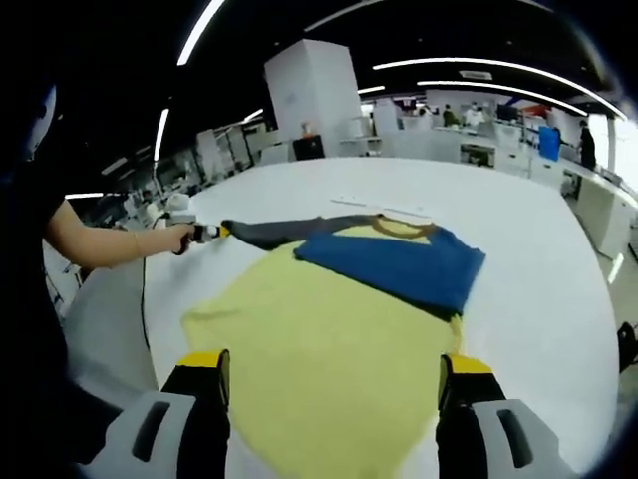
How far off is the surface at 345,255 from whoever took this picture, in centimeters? 34.5
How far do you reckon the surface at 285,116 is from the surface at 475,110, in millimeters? 4909
